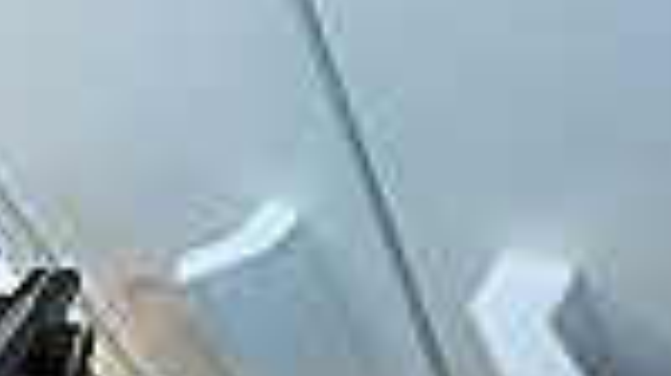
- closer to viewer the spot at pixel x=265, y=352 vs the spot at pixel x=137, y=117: the spot at pixel x=265, y=352
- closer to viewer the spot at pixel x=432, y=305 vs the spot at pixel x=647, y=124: the spot at pixel x=647, y=124
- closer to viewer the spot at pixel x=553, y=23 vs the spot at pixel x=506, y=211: the spot at pixel x=553, y=23
